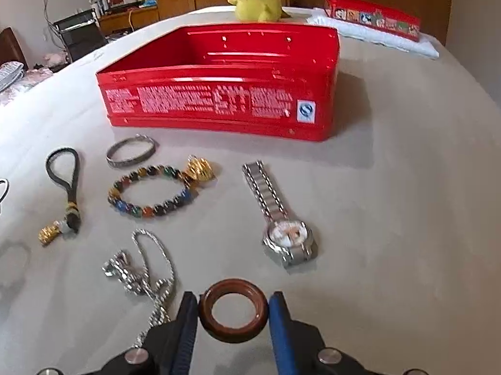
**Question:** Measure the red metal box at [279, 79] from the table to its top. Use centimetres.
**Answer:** Approx. 6.5 cm

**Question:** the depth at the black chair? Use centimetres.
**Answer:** Approx. 182.1 cm

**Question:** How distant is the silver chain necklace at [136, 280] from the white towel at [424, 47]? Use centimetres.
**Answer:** Approx. 76.9 cm

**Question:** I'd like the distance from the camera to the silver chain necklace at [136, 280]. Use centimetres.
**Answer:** Approx. 16.9 cm

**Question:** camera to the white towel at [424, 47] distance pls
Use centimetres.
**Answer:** Approx. 50.1 cm

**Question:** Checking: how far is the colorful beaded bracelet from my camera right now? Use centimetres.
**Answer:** Approx. 22.4 cm

